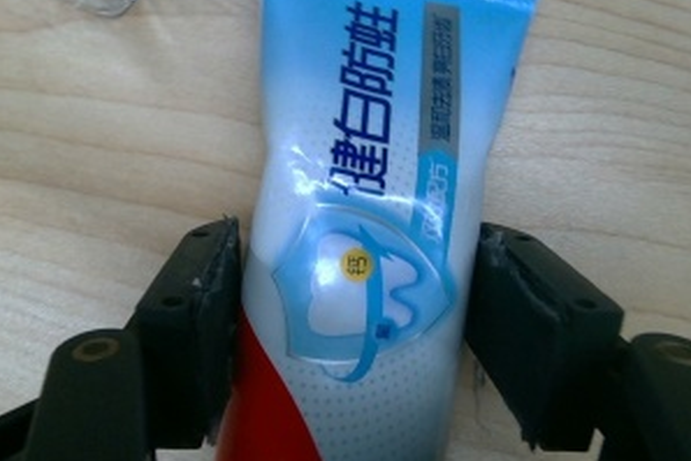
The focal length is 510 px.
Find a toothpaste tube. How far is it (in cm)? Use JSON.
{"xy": [395, 40], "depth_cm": 9.7}
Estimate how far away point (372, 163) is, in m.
0.090
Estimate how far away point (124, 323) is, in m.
0.109
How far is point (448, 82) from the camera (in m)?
0.097
